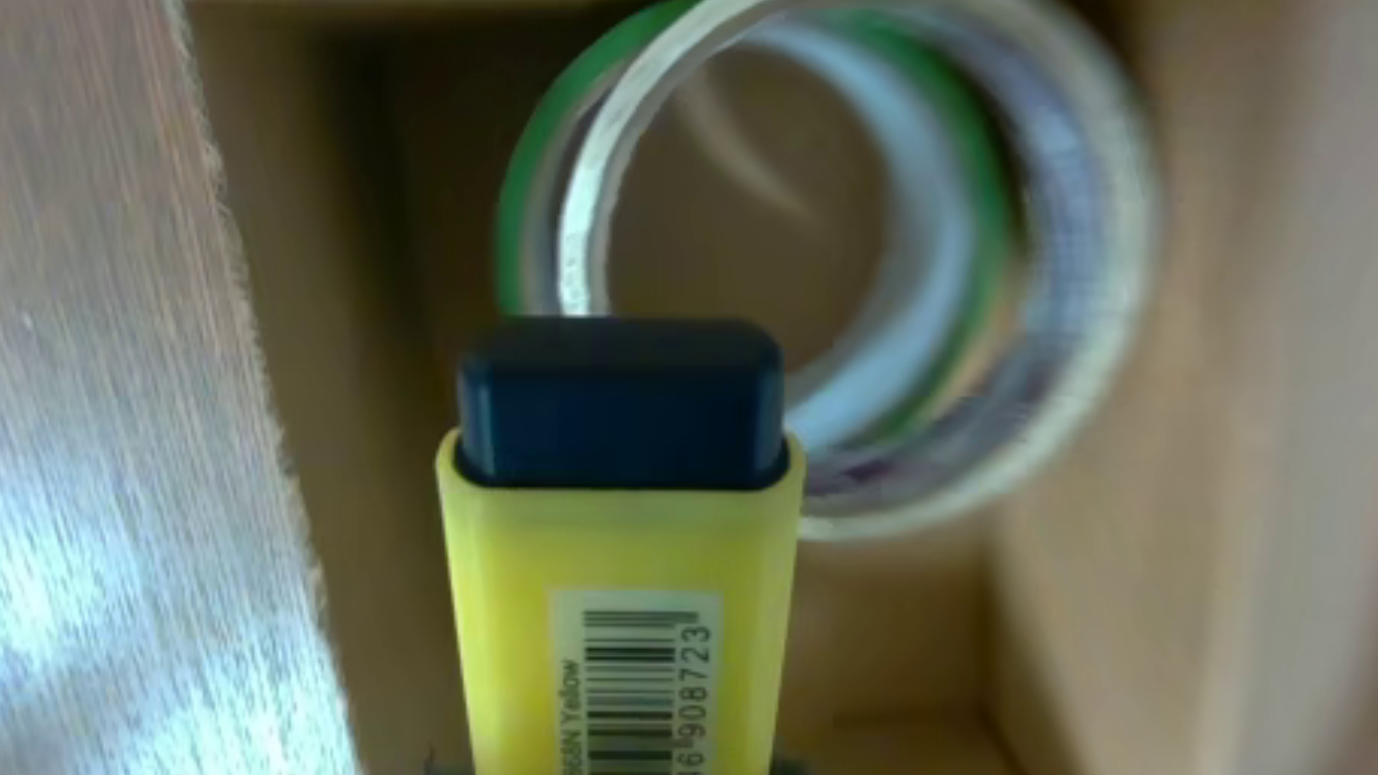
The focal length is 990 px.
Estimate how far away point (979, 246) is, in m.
0.18
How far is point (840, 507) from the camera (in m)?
0.18
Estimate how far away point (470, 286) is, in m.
0.23
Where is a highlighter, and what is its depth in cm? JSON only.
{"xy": [622, 470], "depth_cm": 6.5}
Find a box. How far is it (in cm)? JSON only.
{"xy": [1079, 664], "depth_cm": 20.9}
